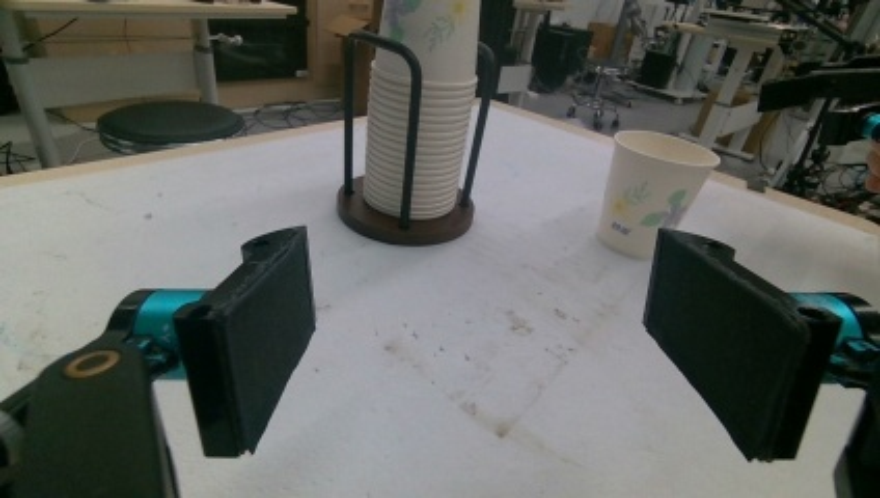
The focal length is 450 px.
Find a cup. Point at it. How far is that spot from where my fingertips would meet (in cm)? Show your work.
Where the fingertips would meet: pixel (478, 278), depth ~ 11.4 cm
Cup: pixel (661, 164), depth ~ 29.8 cm
Forward = object depth - fingertip depth = 29.8 - 11.4 = 18.4 cm
Right of the fingertips ~ 13.7 cm
Down from the fingertips ~ -6.3 cm
Straight-line distance = sqrt(forward**2 + right**2 + down**2) = sqrt(18.4**2 + 13.7**2 + (-6.3)**2) = 23.8 cm
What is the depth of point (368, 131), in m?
0.320
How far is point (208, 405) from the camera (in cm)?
6.8
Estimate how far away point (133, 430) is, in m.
0.048
